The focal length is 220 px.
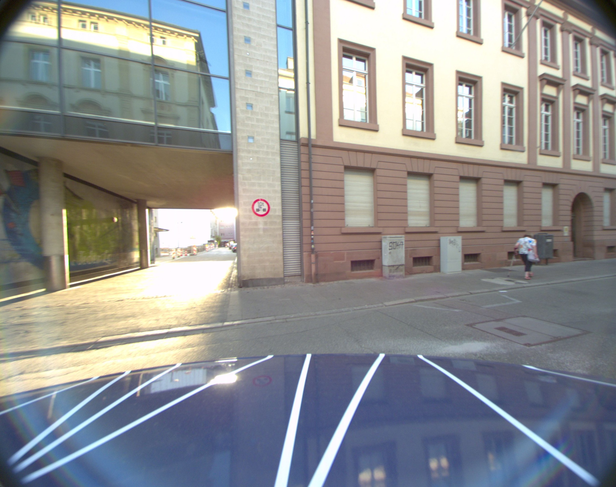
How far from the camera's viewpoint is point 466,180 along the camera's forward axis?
9.39 meters

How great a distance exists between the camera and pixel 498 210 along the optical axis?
31.9 feet

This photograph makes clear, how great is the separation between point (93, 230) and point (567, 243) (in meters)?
23.2

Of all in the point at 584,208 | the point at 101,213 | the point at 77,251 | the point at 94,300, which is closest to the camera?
the point at 94,300

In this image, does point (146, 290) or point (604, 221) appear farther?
point (604, 221)

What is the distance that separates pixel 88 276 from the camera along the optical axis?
9.31 meters

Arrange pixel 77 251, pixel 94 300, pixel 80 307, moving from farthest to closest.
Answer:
1. pixel 77 251
2. pixel 94 300
3. pixel 80 307

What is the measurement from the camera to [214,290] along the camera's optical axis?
23.0ft

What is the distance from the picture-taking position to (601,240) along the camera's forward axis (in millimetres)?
12199

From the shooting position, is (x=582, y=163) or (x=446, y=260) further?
(x=582, y=163)

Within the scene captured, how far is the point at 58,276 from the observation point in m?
6.96

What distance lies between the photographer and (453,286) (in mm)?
7105

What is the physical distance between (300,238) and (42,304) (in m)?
7.20

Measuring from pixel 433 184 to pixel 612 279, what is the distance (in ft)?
23.5

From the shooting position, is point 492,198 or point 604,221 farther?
point 604,221

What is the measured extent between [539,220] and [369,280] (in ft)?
32.3

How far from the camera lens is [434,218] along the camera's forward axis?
8.74 meters

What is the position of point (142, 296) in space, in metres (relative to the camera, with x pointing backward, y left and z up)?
(-6.57, 5.05, -1.52)

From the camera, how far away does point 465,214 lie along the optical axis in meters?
9.43

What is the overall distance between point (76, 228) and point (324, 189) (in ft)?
33.2

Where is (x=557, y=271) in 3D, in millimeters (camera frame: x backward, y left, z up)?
(-9228, -10603, -1108)

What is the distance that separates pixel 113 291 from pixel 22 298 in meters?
2.17

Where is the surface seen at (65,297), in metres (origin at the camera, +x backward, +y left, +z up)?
(-6.53, 7.35, -1.56)
